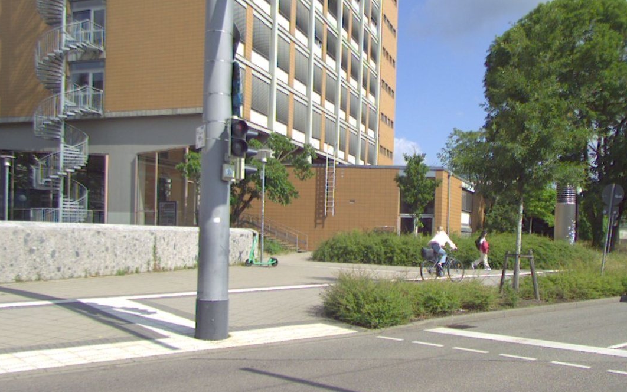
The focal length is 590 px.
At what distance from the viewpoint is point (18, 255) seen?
45.5ft

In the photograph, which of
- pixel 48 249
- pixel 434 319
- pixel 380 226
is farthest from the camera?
pixel 380 226

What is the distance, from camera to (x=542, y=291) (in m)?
14.5

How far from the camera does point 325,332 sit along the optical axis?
9169mm

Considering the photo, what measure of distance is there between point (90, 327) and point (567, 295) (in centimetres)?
1094

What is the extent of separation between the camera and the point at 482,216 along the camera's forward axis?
4745cm

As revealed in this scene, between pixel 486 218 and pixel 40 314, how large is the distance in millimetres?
43022

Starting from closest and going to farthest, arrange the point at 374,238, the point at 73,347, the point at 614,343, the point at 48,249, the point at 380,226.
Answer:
the point at 73,347 → the point at 614,343 → the point at 48,249 → the point at 374,238 → the point at 380,226

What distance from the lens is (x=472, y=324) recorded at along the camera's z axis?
10.4 m

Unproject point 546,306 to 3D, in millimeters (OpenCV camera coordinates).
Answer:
(5157, 2346, 12723)

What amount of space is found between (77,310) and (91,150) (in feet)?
91.6

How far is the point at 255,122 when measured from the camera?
38092 mm

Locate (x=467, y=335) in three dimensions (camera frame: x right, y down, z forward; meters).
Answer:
(2.46, 2.13, 9.13)

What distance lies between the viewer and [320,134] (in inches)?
1934

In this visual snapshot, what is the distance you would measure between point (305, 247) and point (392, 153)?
39.6 m

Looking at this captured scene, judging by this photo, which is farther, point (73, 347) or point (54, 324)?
point (54, 324)

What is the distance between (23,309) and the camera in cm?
1006

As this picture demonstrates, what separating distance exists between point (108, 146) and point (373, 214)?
16358 millimetres

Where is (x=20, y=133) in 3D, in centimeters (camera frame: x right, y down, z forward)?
(-1868, -381, 3824)

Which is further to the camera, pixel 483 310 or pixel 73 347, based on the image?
pixel 483 310

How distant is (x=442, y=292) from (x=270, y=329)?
372cm

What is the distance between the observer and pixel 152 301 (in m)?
11.4

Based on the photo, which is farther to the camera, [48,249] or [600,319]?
[48,249]
